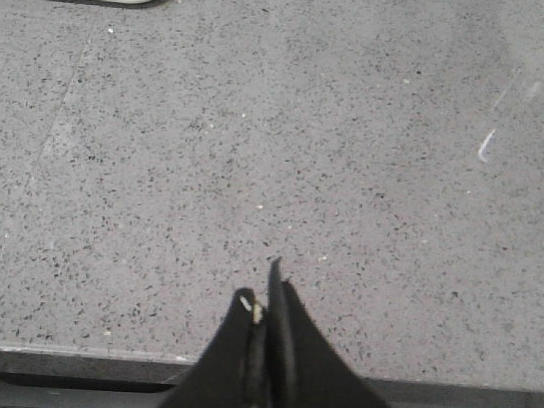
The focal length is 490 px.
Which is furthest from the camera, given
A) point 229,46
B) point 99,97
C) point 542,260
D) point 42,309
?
point 229,46

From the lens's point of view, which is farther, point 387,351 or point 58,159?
point 58,159

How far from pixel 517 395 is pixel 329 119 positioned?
0.601 feet

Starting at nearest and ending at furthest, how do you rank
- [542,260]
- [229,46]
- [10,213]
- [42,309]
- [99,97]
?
[42,309] < [10,213] < [542,260] < [99,97] < [229,46]

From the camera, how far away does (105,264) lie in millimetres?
246

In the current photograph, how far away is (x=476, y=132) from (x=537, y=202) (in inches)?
2.31

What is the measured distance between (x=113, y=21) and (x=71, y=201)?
15.6 centimetres

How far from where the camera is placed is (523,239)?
11.12 inches

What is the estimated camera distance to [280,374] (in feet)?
0.275

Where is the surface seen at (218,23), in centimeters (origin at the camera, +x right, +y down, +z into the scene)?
(-4.0, -13.5, 36.4)

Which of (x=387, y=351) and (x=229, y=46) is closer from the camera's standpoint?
(x=387, y=351)

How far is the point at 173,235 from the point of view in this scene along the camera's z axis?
0.259 m

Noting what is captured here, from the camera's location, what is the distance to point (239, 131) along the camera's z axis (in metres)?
0.305

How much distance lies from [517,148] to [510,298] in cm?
11.1

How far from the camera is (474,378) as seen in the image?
0.235m

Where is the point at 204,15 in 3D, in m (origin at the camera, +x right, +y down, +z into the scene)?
(-0.051, -0.142, 0.367)

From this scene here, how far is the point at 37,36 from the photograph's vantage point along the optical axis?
0.331 m

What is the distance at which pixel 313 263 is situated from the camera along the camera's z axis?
259mm

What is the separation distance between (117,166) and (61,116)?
5.3 centimetres

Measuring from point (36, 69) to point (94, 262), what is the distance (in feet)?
0.490

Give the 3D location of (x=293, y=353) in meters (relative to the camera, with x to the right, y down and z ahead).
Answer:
(0.004, 0.025, 0.084)

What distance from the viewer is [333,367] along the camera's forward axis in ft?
0.262
